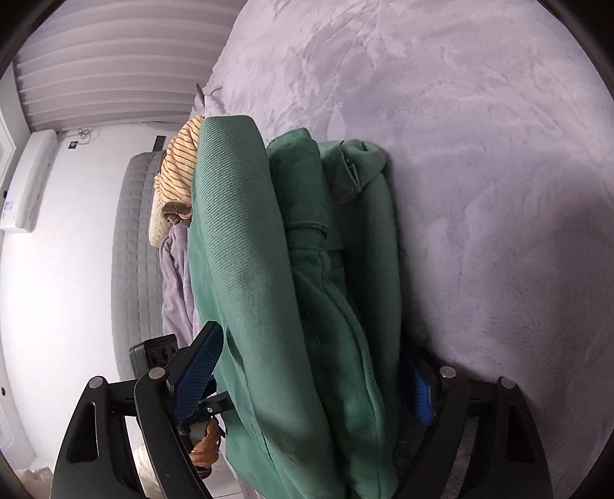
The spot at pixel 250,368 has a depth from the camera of 6.5 cm.
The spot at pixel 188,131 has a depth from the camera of 59.6 cm.
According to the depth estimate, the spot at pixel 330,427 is 6.6 cm from the camera.
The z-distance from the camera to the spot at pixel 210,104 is 49.1 cm.
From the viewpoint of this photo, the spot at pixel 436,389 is 5.9 cm away.
